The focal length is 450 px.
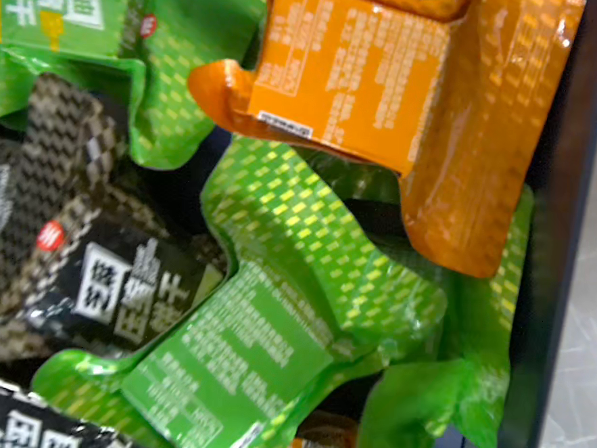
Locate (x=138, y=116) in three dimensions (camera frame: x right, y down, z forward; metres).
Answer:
(-0.041, -0.027, 0.125)

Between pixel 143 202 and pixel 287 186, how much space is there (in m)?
0.04

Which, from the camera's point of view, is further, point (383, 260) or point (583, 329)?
point (583, 329)

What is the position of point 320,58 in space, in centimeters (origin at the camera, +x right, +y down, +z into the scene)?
(0.6, -3.6, 10.7)

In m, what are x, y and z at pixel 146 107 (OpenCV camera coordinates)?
(-0.040, -0.029, 0.126)

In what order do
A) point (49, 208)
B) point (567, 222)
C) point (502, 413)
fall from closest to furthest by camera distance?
point (567, 222), point (502, 413), point (49, 208)

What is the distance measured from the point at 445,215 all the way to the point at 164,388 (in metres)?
0.08

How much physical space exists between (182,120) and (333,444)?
0.318ft

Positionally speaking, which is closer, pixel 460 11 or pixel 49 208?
pixel 460 11

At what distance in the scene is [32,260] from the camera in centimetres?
12.6

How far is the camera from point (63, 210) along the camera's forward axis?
12.4 centimetres

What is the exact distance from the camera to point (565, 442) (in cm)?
14.7

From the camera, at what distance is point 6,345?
125mm

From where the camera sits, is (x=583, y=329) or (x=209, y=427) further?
(x=583, y=329)

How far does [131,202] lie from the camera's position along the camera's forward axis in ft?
0.41

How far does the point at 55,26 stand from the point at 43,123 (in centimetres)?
2.4

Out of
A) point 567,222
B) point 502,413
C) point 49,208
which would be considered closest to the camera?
point 567,222

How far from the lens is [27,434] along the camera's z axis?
13.5 cm

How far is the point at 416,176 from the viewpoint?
106 millimetres

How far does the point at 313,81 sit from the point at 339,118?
0.033 feet

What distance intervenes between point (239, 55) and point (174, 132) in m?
0.03

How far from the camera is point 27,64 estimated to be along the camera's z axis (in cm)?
13.2

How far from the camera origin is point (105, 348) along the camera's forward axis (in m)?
0.12
